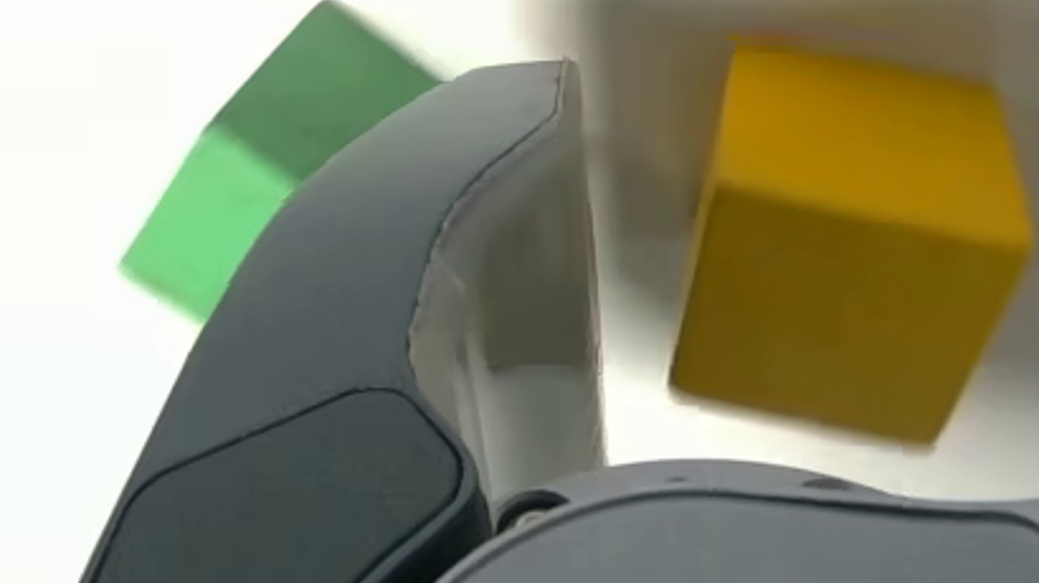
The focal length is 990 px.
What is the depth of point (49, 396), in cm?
25.2
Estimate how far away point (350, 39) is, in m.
0.164
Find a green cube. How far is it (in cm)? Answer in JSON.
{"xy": [333, 79], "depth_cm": 15.7}
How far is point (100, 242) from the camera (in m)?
0.213
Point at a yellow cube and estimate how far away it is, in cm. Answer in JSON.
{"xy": [862, 226], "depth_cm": 12.0}
